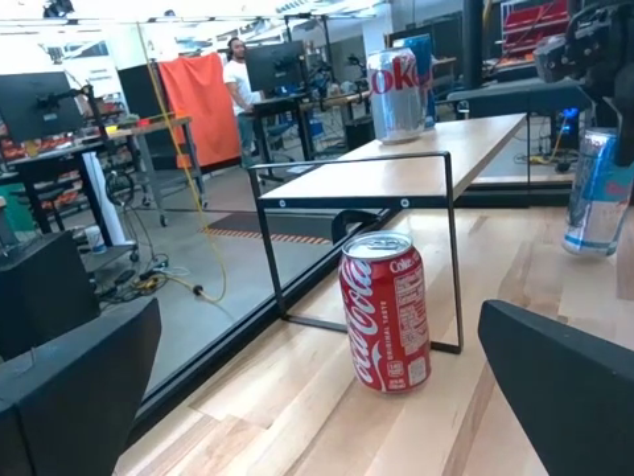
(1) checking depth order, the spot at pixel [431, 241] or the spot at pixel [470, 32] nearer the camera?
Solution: Pretty sure it's the spot at pixel [431, 241].
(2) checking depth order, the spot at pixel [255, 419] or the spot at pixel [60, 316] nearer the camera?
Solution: Pretty sure it's the spot at pixel [255, 419].
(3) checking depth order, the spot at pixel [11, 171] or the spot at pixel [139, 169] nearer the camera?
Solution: Pretty sure it's the spot at pixel [11, 171].
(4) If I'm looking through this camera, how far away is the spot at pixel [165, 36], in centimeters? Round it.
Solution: Roughly 458 cm.
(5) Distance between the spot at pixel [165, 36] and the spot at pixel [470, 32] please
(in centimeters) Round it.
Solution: Straight line: 442 cm.
